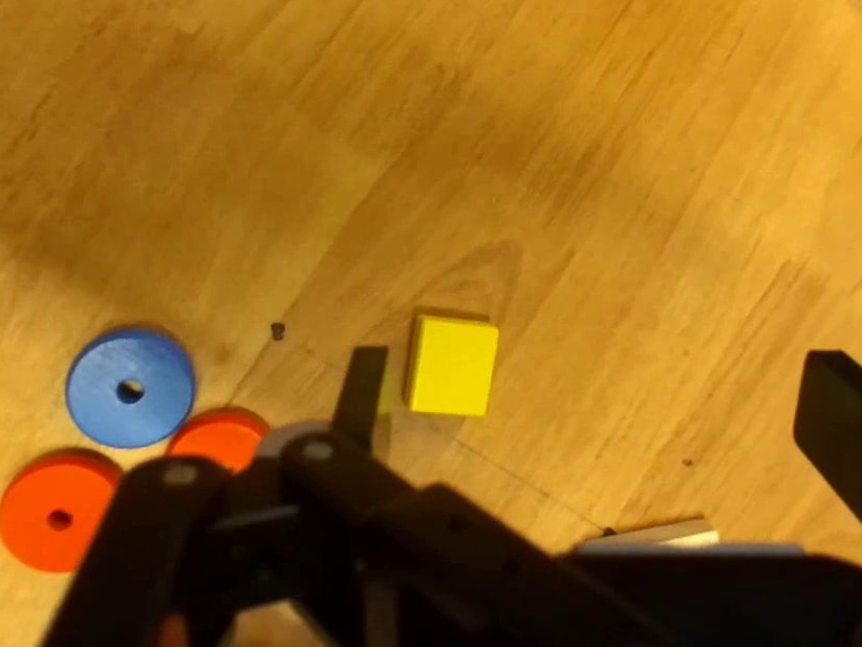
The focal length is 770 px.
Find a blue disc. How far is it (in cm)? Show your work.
Pixel: (131, 375)
Edge pixels: (131, 328), (131, 448)
Span in pixels = 448 - 328 = 120 px
Physical span ≈ 3.8 cm
Distance = focal length * physical span / span in pixels = 770 * 3.8 / 120 = 24.4 cm
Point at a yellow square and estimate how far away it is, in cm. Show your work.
Pixel: (453, 341)
Edge pixels: (446, 413), (457, 319)
Span in pixels = sqrt((457 - 446)^2 + (413 - 319)^2) = 95 px
Physical span ≈ 3.4 cm
Distance = focal length * physical span / span in pixels = 770 * 3.4 / 95 = 27.6 cm
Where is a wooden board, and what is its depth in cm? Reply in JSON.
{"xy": [211, 113], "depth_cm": 24.5}
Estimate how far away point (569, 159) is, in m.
0.279
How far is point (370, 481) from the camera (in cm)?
10.7
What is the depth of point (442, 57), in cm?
26.1
